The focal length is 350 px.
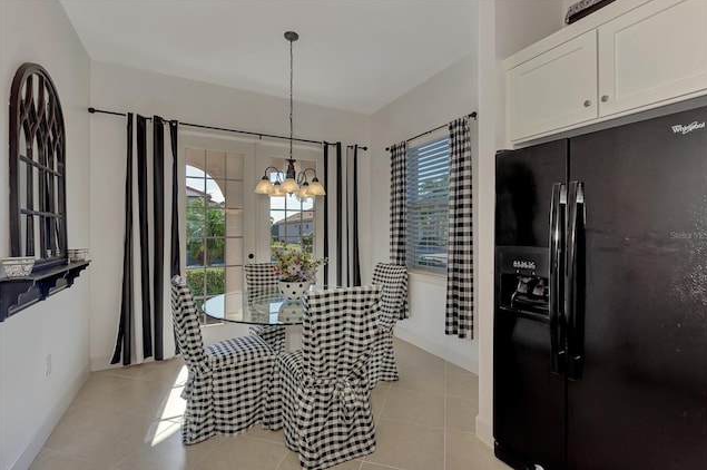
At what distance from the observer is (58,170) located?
2390 mm

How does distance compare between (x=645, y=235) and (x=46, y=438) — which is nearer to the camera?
(x=645, y=235)

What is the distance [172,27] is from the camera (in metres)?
2.79

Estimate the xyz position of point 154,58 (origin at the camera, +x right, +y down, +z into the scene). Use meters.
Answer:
(-1.84, -1.63, 3.26)

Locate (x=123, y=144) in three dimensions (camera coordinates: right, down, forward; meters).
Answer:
(-2.21, -0.87, 3.38)

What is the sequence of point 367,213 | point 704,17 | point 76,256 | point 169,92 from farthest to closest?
point 367,213, point 169,92, point 76,256, point 704,17

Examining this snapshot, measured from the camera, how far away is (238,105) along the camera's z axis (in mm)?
3951

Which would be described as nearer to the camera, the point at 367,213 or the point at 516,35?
the point at 516,35

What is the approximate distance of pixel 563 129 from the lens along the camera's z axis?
71.3 inches

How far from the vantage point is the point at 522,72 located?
197 cm

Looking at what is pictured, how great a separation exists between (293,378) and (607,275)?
1.70 metres

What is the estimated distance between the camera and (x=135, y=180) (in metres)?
3.37

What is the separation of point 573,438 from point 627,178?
115 cm

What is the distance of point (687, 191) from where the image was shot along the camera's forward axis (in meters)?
1.24

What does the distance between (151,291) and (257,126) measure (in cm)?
209

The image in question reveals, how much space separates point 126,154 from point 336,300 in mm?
2805

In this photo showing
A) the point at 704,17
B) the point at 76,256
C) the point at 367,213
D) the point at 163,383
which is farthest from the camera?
the point at 367,213

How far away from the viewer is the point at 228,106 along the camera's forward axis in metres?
3.90

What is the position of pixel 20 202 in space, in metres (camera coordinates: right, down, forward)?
(-1.72, -0.17, 1.83)

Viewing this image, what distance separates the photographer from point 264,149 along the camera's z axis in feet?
13.6

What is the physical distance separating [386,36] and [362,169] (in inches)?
77.0

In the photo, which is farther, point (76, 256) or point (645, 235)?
point (76, 256)

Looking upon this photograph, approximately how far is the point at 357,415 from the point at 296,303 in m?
0.93
